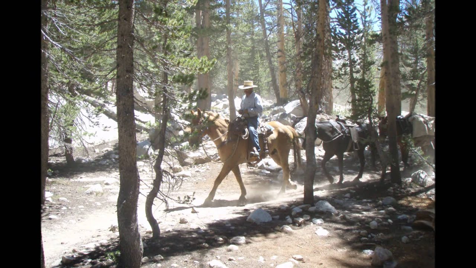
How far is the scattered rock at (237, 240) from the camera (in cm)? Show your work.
Endpoints: (229, 240), (246, 240)
True size ≈ 31.7 cm
Apparent size = 246 - 229 = 17 px
Focal length ≈ 350 px
Depth = focal length * true size / apparent size = 350 * 31.7 / 17 = 652.6 cm
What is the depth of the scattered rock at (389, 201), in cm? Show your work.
Endpoints: (381, 201), (396, 201)
True size ≈ 40.5 cm
Apparent size = 396 - 381 = 15 px
Depth = focal length * true size / apparent size = 350 * 40.5 / 15 = 945.0 cm
